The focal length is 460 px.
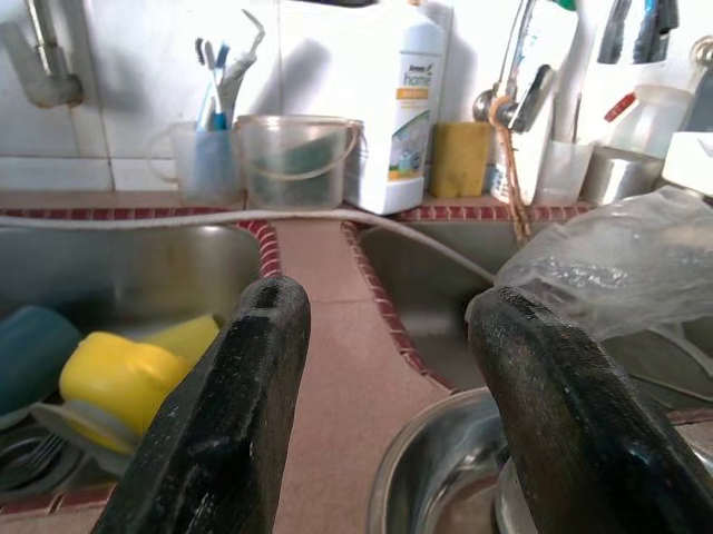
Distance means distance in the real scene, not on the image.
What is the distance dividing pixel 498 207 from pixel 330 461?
0.425 meters

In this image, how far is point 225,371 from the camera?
6.5 centimetres

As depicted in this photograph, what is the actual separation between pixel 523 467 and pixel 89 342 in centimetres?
36.2

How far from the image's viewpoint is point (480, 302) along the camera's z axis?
10.3cm

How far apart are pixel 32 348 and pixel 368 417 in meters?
0.342

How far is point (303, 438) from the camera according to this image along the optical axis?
202 mm

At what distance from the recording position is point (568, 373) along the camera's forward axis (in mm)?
66

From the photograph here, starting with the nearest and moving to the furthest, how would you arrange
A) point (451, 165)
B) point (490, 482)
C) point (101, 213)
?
point (490, 482) < point (101, 213) < point (451, 165)

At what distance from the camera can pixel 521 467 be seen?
81 mm

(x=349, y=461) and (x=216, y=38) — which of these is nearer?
(x=349, y=461)

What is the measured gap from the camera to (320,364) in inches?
9.88

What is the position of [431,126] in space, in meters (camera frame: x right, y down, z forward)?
(0.087, -0.170, 0.551)

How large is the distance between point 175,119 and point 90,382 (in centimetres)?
29.2

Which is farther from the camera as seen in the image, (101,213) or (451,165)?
(451,165)

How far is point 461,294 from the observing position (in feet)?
1.800

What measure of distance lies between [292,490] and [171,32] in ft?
1.499

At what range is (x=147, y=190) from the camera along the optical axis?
0.509 m

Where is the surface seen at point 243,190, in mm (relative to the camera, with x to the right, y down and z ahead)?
(-126, -79, 482)

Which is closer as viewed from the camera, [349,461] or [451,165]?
[349,461]

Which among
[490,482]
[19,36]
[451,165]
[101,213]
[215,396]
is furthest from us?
[451,165]

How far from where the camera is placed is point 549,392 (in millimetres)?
68

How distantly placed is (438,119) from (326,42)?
15.9 centimetres

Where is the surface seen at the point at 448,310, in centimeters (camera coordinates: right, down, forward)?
(10.8, 5.7, 55.5)
